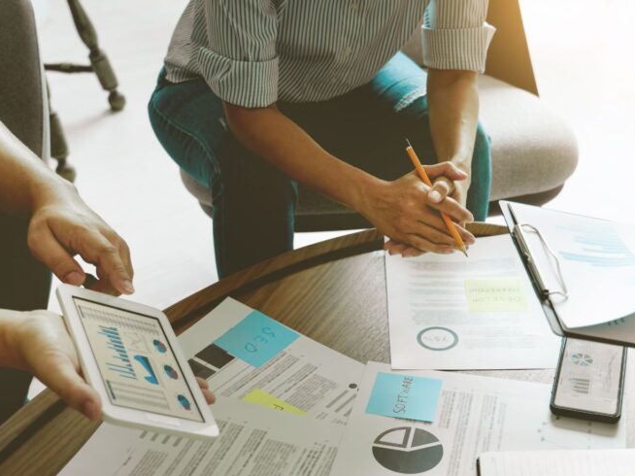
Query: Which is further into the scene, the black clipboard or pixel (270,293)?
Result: pixel (270,293)
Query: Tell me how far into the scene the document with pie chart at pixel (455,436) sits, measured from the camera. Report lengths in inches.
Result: 37.8 inches
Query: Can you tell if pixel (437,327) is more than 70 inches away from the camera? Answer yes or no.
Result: no
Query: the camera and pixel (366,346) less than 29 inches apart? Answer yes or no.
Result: no
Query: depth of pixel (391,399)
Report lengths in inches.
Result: 39.5 inches
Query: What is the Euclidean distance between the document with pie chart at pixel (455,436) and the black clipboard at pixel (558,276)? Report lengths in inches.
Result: 7.8 inches
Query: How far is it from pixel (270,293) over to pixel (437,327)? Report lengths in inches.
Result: 8.5 inches
